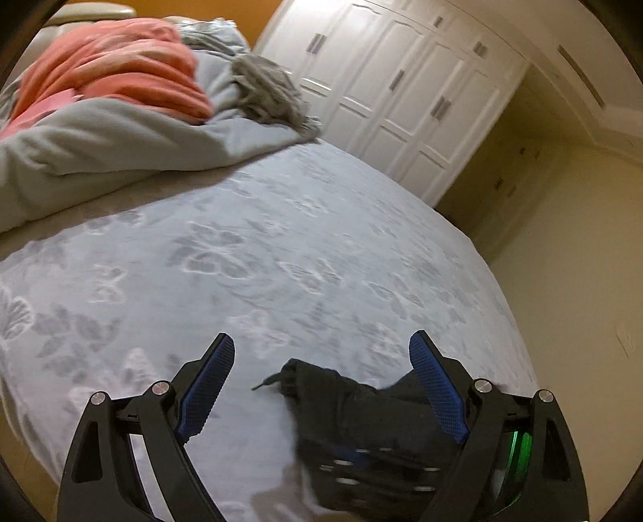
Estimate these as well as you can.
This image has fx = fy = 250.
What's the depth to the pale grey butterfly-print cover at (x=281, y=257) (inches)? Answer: About 18 inches
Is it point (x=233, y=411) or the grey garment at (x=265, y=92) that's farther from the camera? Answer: The grey garment at (x=265, y=92)
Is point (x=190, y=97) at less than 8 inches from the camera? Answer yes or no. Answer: No
